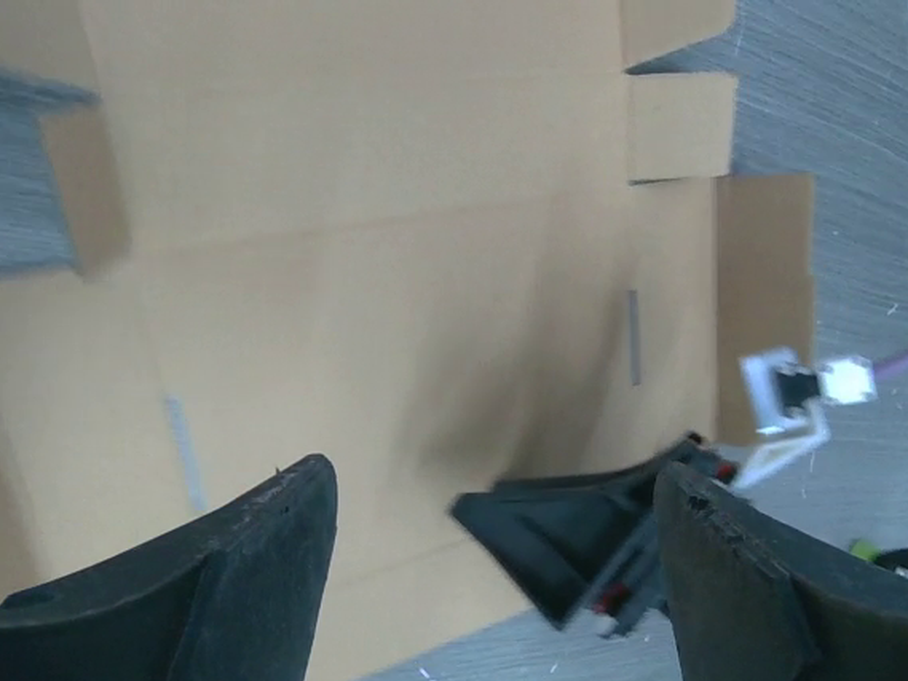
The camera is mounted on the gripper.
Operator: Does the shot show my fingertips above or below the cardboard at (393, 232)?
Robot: below
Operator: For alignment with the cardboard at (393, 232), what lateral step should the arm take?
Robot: left: 0.050m
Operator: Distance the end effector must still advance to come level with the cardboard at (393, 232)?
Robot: 0.188m
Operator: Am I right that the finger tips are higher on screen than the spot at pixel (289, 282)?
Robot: no
